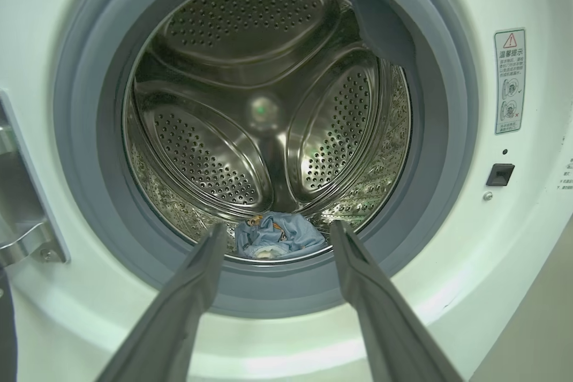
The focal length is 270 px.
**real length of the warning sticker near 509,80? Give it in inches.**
3.1 in

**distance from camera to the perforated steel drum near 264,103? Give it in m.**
0.477 m

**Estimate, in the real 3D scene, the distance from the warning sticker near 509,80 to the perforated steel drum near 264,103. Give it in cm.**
35.8 cm

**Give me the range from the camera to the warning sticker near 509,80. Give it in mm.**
191 mm

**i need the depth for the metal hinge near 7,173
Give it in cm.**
16.2 cm

